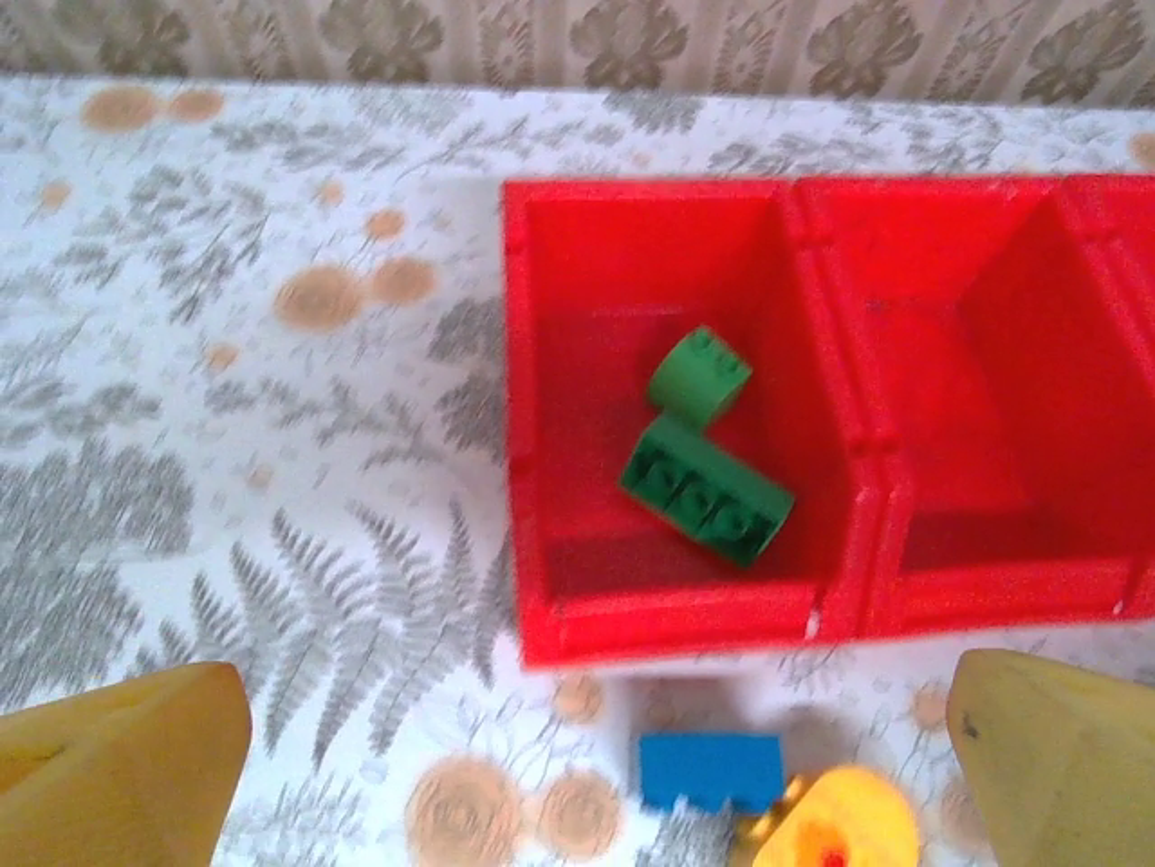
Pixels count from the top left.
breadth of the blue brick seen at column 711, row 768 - 2.6 centimeters.
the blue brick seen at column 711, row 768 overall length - 4.9 centimeters.
